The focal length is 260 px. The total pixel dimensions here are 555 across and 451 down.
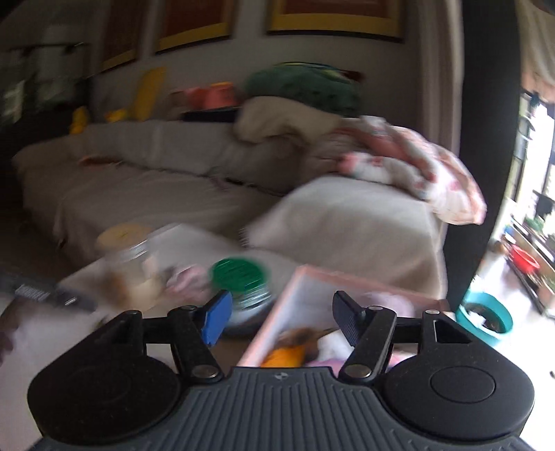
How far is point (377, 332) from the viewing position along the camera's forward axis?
7.5 centimetres

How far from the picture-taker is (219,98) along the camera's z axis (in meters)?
1.156

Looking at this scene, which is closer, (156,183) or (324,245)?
(324,245)

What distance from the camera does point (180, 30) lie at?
3.973 ft

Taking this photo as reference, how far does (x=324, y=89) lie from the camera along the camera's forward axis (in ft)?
2.798

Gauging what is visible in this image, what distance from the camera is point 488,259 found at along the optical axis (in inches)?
70.54

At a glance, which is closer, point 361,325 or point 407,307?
point 361,325

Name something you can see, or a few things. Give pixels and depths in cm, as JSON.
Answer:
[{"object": "pink cardboard box", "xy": [278, 312], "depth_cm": 25.5}]

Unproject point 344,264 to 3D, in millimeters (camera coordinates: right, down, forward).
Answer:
(98, 48, 397)

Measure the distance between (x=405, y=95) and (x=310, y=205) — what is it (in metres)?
0.931

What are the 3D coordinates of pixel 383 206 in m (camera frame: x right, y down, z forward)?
(0.158, -0.043, 0.382)

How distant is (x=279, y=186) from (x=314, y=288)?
772mm

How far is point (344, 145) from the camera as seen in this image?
61.8 centimetres

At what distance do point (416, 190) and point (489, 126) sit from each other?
52.6 centimetres

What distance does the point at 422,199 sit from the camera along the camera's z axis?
1.484 ft

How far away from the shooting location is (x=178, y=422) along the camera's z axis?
0.037 m

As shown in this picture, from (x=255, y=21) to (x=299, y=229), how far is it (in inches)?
52.06

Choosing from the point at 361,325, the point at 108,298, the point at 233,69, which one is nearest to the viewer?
the point at 361,325
